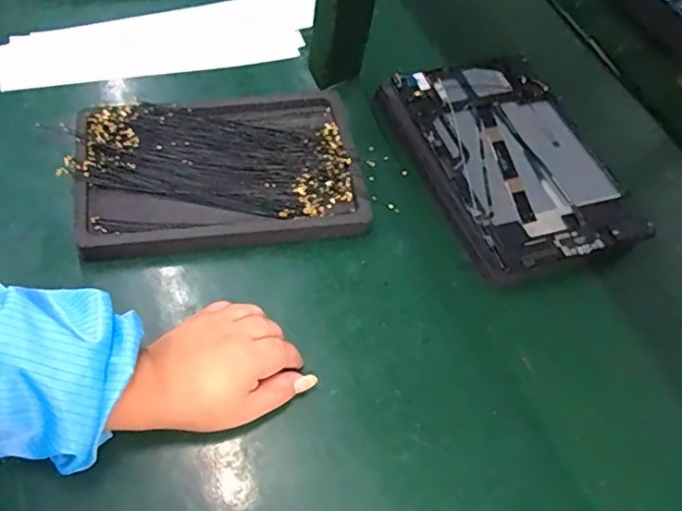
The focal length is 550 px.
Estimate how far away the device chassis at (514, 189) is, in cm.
51.5
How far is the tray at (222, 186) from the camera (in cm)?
48.7
